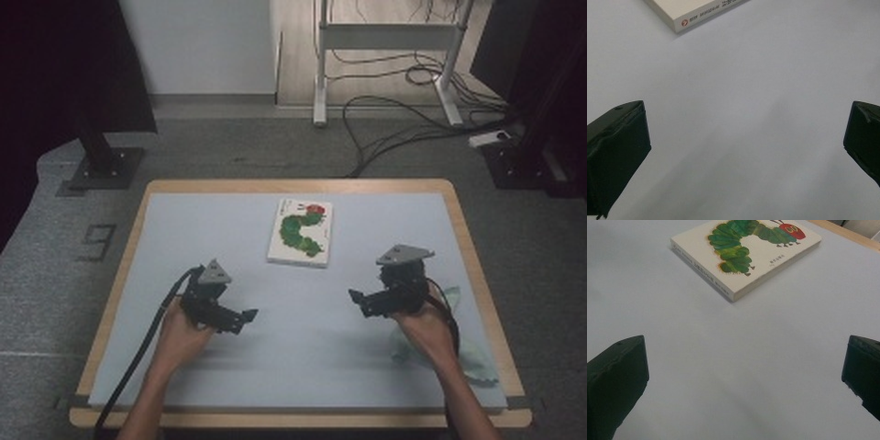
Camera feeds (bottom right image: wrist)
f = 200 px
| the book at (748, 254) camera distance (centimeters) | 25.2 |
| real distance the point at (642, 231) to the book at (748, 254) (centimeters) | 16.5 |
| less depth (the point at (794, 405) vs the point at (642, 231)) | point at (794, 405) |
